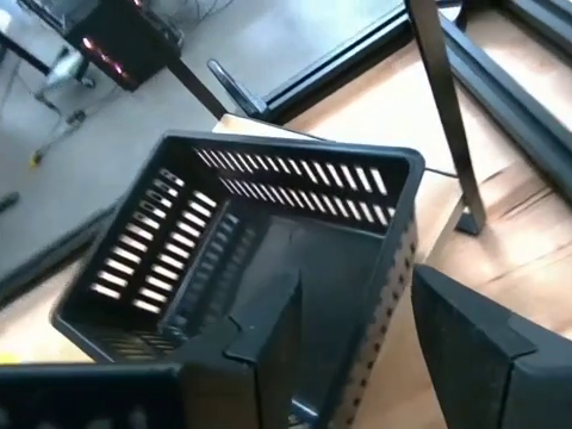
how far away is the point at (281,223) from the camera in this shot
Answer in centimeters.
about 23.7 centimeters
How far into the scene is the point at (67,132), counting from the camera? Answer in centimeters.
about 323.8 centimeters
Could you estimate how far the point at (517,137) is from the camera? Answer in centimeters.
about 20.2 centimeters
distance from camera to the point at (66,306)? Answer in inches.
about 8.2 inches
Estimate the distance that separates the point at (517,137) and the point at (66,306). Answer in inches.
about 10.1 inches
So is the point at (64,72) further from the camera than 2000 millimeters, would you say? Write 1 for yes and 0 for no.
1
